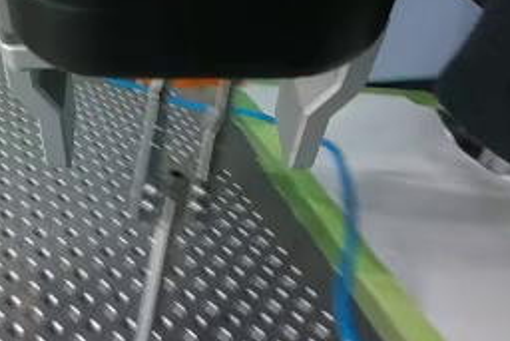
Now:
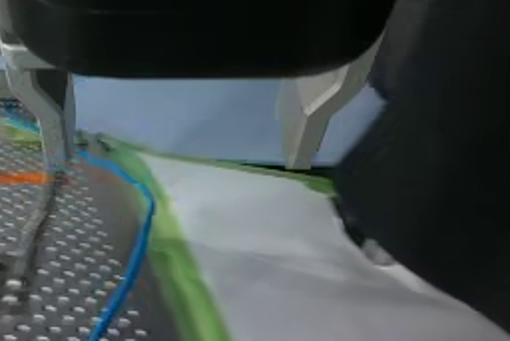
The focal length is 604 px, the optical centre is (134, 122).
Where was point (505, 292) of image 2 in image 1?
out of view
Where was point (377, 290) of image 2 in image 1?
[505, 199]
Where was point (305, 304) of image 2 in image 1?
[437, 216]
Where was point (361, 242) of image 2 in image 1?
[477, 153]
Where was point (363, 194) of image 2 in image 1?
[475, 104]
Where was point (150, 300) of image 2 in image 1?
[283, 221]
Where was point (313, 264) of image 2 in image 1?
[435, 177]
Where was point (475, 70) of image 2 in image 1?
out of view
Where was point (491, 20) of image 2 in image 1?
out of view
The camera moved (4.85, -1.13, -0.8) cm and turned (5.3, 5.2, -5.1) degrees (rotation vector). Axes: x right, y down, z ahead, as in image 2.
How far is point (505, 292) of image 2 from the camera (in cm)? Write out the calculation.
In image 1: out of view, so can't triangulate
Depth ≈ 61.6 cm
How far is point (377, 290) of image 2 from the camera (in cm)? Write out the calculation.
In image 1: (505, 199)
Lens distortion: small
Corrected for the turn = (505, 199) rotated by (-5.3, -5.2, 5.1) degrees = (429, 281)
Shift in x = 429 - 377 = 52 px
Pixels from centre = 429 - 134 = 295 px
Depth = (focal length × move right - pixels from centre × move ahead) / shift = (604 × 4.85 - 295 × (-0.8)) / 52 = (2929.4 - (-236)) / 52 = 3165.4 / 52 = 60.9 cm
